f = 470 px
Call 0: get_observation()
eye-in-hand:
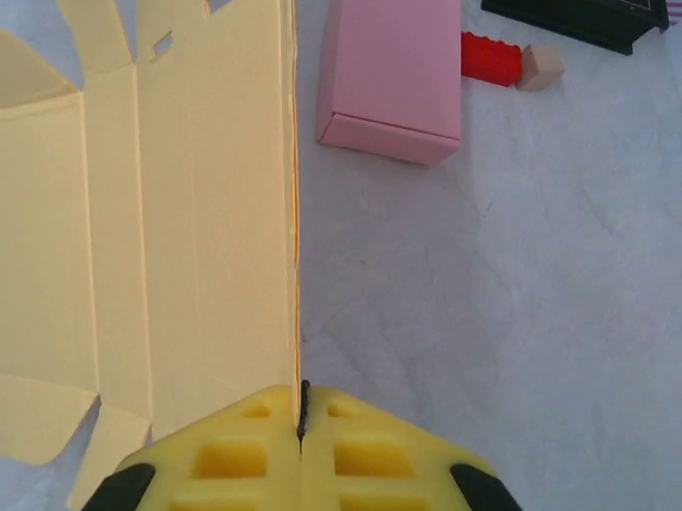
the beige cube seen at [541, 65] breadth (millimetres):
36
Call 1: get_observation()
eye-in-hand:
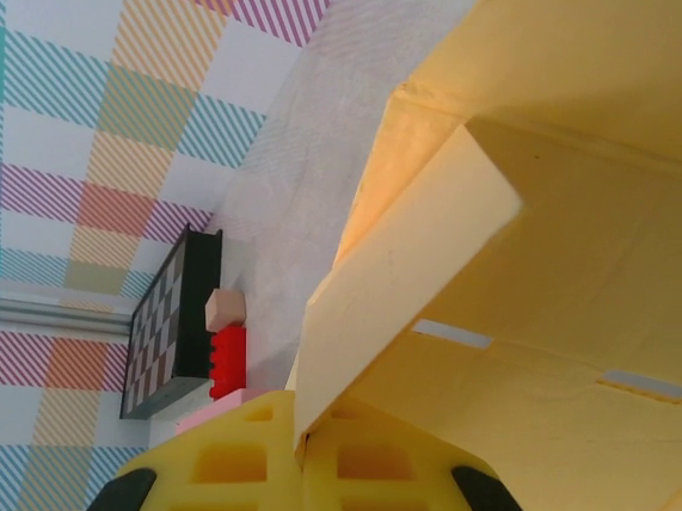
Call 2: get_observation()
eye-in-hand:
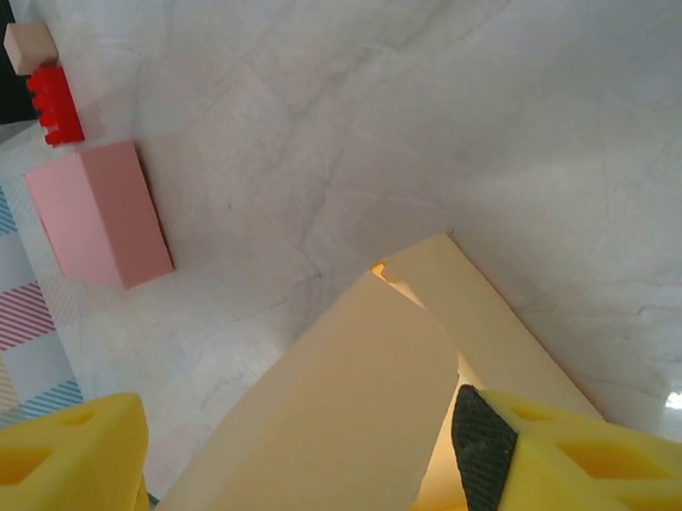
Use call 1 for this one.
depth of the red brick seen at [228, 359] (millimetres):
419
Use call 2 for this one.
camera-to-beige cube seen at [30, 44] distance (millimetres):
386
